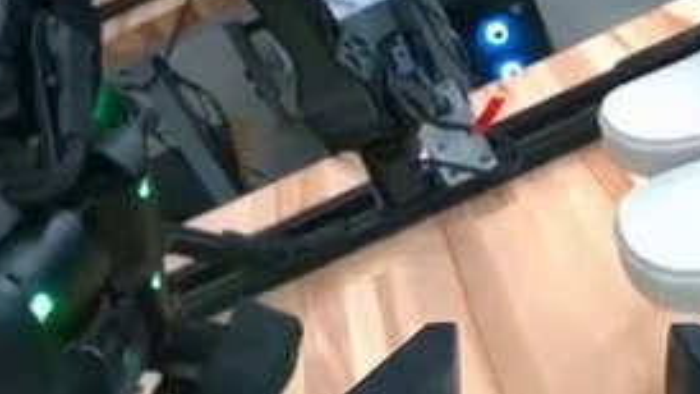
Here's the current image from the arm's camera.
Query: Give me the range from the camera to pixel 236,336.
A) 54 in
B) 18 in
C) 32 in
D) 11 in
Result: B
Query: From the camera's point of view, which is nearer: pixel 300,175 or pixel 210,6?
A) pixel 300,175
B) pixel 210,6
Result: A
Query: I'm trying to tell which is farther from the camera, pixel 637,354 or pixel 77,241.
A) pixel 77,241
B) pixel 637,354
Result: B
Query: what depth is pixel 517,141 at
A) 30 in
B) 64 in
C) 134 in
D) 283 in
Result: A
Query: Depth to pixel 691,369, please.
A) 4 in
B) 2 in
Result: A
